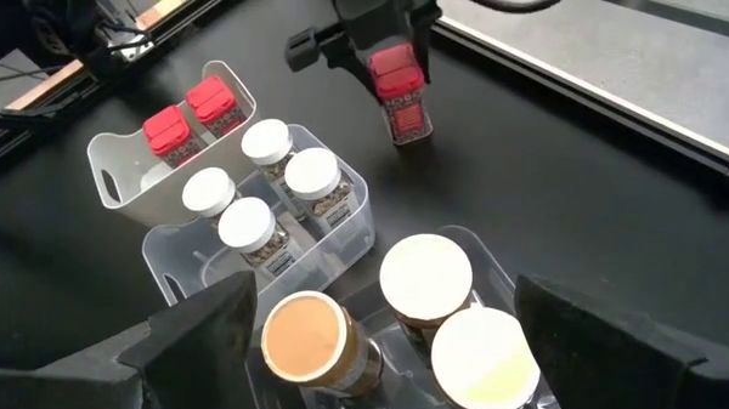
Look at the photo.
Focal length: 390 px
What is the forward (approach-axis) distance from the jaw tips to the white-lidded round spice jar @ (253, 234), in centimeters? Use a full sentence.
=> To be level with the white-lidded round spice jar @ (253, 234), the gripper must still advance 18.7 cm.
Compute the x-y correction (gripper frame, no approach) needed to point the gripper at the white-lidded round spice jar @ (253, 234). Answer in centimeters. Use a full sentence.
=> The sideways and vertical offset from the gripper's axis to the white-lidded round spice jar @ (253, 234) is 8.6 cm to the left and 6.2 cm down.
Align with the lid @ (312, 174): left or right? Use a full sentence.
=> To reach the lid @ (312, 174), the hand has to go left.
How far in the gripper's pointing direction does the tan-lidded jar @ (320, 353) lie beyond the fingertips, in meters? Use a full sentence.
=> Counting only the direction the gripper points, the tan-lidded jar @ (320, 353) is ahead of the jaw tips by 0.100 m.
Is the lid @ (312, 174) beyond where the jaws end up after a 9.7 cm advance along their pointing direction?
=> yes
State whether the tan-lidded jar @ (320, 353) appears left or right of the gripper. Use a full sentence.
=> To grasp the tan-lidded jar @ (320, 353), the jaws have to slide left.
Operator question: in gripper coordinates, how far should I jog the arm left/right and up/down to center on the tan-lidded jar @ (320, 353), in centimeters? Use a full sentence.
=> The alignment correction needed for the tan-lidded jar @ (320, 353) in the gripper frame is 2.9 cm to the left and 10.5 cm down.
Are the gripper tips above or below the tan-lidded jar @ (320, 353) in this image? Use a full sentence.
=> The gripper tips appear above the tan-lidded jar @ (320, 353) in the image.
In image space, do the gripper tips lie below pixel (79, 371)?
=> No.
